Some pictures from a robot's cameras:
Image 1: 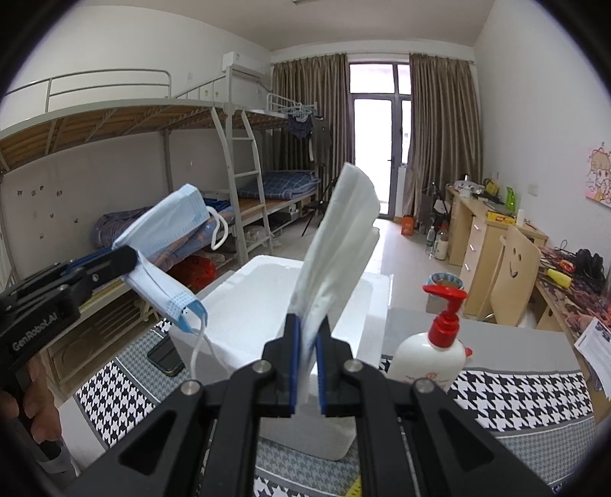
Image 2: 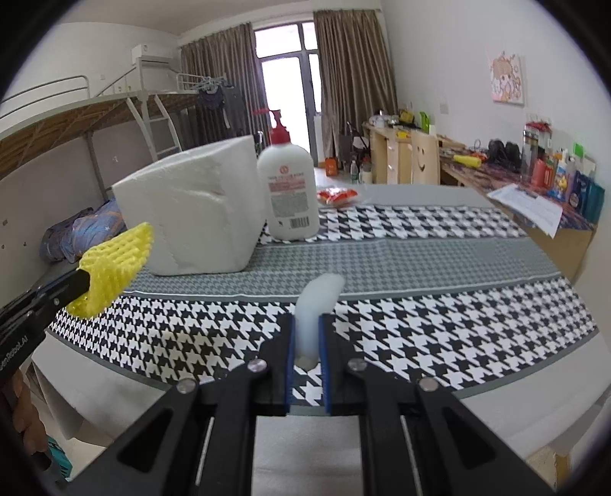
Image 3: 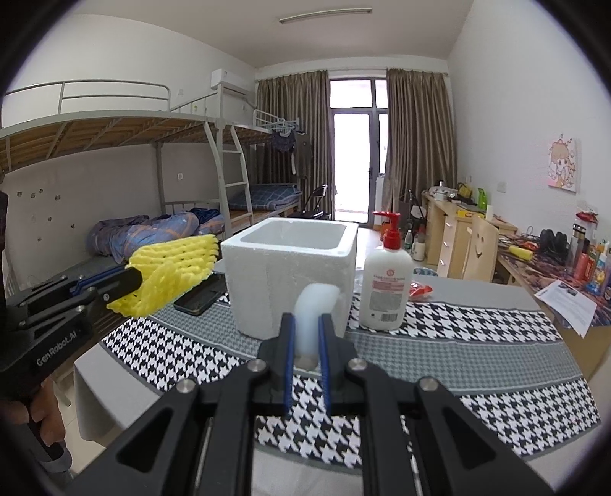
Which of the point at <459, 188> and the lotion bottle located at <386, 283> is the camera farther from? The point at <459, 188>.
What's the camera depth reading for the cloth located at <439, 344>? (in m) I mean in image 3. Around 0.33 m.
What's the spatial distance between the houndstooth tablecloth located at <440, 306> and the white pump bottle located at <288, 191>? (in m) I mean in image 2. Around 0.24 m.
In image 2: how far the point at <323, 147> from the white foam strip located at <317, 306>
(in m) Around 3.76 m.
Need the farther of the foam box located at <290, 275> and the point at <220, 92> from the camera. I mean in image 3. The point at <220, 92>.
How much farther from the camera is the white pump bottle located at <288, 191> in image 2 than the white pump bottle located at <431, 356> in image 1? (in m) 0.13 m.
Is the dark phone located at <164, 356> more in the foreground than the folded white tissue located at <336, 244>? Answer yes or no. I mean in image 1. No.
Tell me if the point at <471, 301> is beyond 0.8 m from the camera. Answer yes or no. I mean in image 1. Yes.
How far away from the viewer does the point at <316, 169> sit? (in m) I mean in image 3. Around 3.69 m.
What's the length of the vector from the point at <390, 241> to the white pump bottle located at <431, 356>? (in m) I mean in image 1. Around 2.78 m.
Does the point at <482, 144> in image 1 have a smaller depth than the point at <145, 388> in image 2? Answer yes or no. No.
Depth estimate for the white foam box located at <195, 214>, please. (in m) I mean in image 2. Around 0.25 m.
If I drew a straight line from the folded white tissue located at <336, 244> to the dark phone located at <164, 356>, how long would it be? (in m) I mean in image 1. Around 0.37 m.
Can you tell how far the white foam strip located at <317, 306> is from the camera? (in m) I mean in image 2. Around 0.14 m.
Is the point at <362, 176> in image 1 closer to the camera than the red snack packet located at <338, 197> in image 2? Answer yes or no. Yes.
